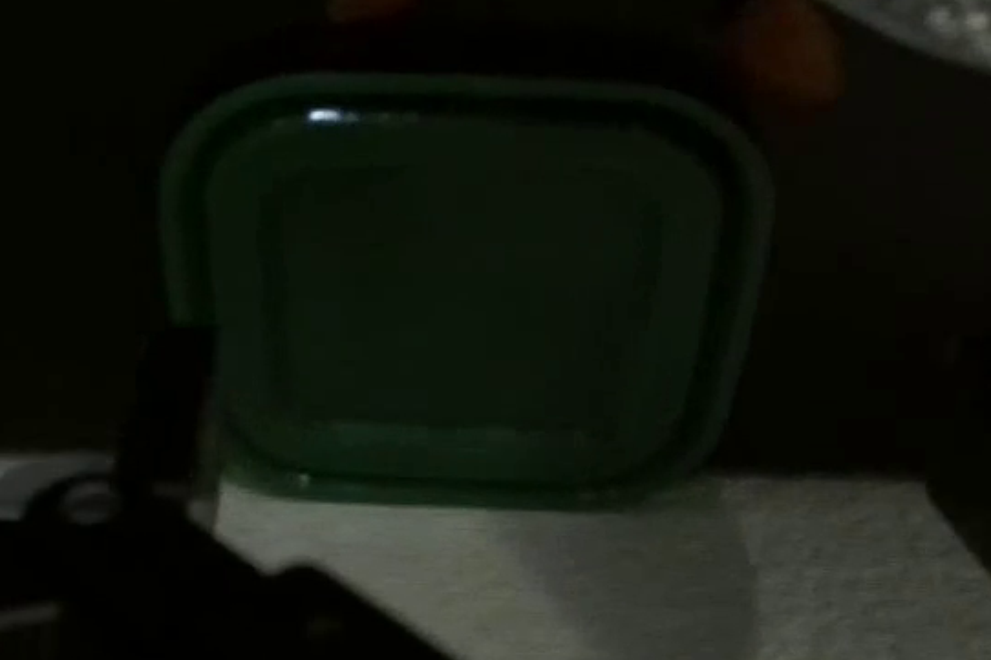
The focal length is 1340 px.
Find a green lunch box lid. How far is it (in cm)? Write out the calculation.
Location: (468, 244)
Endpoints: (167, 279), (754, 299)
Apparent size = √((754 − 167)² + (299 − 279)²) = 587 px
Real size ≈ 9.2 cm
Depth = focal length × real size / apparent size = 1340 × 9.2 / 587 = 21.0 cm
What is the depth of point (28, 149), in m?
0.205
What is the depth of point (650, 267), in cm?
20.7
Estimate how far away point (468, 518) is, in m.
0.245
